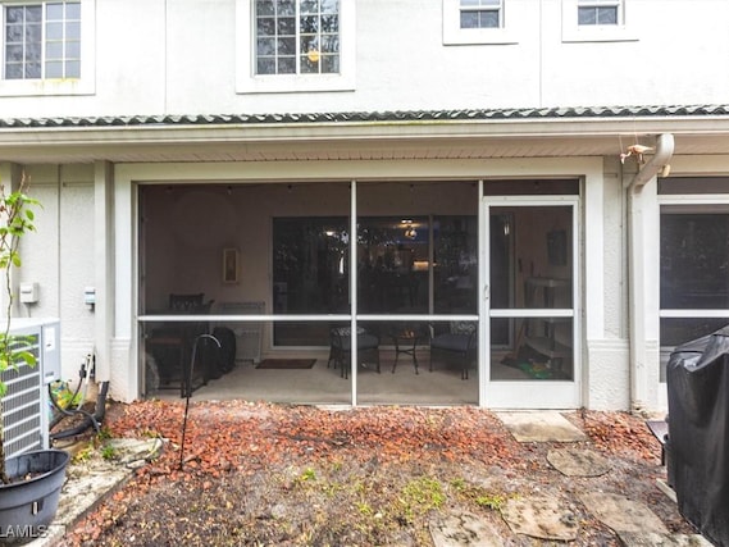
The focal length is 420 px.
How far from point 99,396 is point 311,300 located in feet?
7.95

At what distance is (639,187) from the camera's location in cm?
453

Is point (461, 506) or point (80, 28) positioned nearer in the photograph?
point (461, 506)

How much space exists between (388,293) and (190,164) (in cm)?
273

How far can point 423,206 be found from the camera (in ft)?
17.1

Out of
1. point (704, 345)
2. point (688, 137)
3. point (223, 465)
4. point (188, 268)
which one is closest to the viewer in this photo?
point (704, 345)

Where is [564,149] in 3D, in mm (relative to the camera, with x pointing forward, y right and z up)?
(4403, 2088, 1297)

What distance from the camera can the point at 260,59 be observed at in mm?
5433

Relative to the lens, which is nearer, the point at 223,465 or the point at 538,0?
the point at 223,465

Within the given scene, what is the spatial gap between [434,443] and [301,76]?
4.53m

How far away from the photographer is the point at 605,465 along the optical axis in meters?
3.51

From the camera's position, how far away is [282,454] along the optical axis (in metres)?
3.72

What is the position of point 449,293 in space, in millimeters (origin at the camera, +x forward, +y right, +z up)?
(5028, 1007, -244)

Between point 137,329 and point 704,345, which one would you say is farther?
point 137,329

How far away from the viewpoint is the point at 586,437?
4070 millimetres

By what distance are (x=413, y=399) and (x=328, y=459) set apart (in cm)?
165

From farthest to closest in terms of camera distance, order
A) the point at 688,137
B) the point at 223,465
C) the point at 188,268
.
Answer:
1. the point at 188,268
2. the point at 688,137
3. the point at 223,465

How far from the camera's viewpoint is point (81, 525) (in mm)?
2702

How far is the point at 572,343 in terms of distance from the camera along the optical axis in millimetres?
4814

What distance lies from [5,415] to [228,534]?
1.78 m

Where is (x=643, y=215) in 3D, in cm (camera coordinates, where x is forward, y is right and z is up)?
(460, 306, 63)

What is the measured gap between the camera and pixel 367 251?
5.15 m

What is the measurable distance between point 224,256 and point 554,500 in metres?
5.23
